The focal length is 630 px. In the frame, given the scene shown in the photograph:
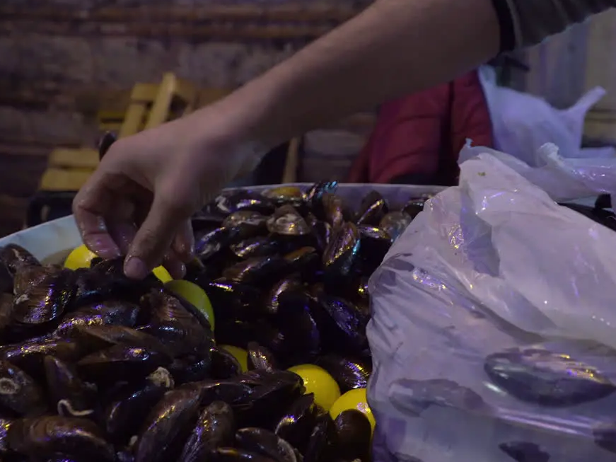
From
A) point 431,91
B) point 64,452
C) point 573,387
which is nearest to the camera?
point 573,387

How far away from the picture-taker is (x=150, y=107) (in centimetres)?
296

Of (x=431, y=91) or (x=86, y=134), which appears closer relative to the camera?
(x=431, y=91)

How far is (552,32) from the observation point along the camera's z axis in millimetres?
1113

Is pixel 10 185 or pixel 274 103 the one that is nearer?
pixel 274 103

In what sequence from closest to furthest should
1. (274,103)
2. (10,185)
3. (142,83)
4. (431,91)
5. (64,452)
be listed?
(64,452)
(274,103)
(431,91)
(142,83)
(10,185)

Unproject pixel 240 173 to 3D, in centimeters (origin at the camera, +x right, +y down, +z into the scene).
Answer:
(-10, -9, 99)

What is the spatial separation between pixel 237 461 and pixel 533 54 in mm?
2300

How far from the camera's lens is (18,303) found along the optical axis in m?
0.84

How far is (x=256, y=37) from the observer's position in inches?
117

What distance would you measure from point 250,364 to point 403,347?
0.34 meters

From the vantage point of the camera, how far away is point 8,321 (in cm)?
84

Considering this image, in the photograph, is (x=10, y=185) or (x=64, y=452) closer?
(x=64, y=452)

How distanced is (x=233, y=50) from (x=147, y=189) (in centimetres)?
214

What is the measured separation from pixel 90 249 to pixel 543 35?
2.81 feet

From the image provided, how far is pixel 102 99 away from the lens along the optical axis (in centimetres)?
337

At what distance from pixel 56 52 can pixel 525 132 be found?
8.43ft

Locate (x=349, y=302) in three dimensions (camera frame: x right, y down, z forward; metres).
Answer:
(0.06, 0.11, 0.97)

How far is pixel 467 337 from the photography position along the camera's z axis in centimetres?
58

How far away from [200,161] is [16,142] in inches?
130

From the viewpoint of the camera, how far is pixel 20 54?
3600 mm

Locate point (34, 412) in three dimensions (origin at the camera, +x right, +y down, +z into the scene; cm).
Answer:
(-30, 20, 71)

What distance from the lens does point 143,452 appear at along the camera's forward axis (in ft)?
2.11
